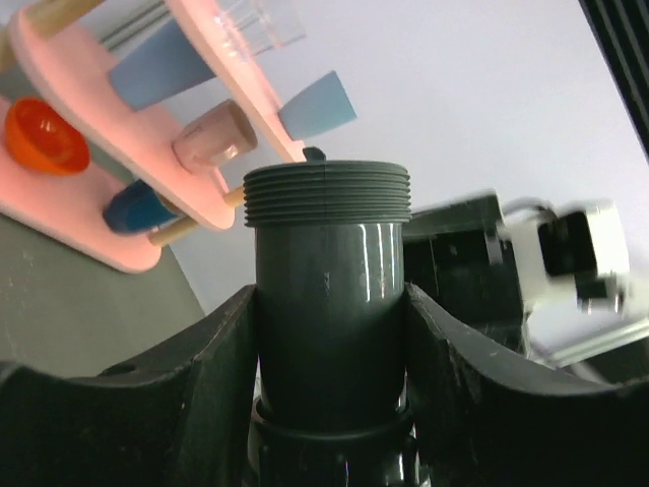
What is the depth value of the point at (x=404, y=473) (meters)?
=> 0.115 m.
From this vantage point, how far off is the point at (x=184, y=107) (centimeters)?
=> I'd estimate 82.8 cm.
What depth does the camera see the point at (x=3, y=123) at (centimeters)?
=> That's 54.8 cm.
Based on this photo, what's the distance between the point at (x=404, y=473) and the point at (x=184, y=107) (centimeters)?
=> ~85.5 cm
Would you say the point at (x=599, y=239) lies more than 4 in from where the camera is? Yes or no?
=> Yes.
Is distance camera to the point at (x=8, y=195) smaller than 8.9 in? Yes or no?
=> No.
